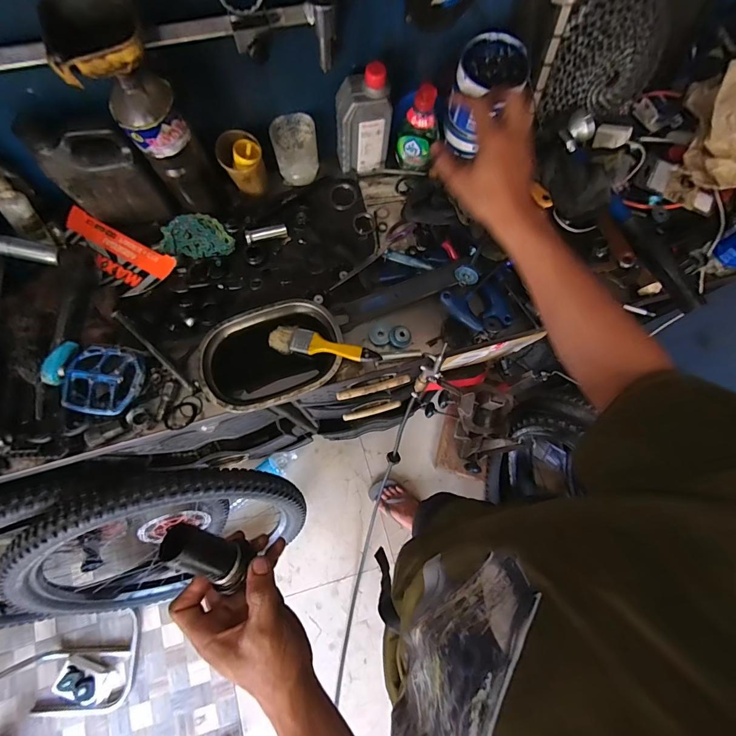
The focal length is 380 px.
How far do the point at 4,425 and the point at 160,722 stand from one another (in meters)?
1.180

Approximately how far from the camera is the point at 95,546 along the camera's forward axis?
1.009 meters

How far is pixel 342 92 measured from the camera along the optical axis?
0.571 meters

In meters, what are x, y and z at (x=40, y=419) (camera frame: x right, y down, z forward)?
(-0.468, 0.073, 0.544)

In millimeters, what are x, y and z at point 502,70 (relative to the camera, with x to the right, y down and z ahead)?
(201, -446, 570)

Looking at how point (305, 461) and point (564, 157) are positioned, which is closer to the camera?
point (564, 157)

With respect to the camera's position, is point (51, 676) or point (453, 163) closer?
point (453, 163)

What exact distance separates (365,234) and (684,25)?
616 millimetres

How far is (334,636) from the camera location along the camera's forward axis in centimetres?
123.4

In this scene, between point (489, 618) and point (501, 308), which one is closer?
point (489, 618)

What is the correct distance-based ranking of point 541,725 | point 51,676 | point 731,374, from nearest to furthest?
1. point 541,725
2. point 731,374
3. point 51,676

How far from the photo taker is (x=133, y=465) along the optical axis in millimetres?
800

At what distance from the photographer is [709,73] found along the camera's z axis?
24.75 inches

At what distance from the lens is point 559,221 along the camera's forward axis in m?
0.618

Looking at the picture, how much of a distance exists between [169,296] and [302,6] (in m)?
0.423

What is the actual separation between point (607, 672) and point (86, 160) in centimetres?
73.0

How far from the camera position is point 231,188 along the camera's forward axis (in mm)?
672

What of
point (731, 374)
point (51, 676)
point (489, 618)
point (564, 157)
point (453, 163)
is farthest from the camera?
point (51, 676)

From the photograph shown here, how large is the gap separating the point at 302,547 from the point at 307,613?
0.653 feet

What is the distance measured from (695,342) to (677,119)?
474 millimetres

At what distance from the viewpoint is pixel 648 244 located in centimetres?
56.9

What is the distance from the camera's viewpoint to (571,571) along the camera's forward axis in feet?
0.711

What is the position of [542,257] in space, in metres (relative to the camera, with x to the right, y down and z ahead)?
(0.188, -0.118, 0.409)
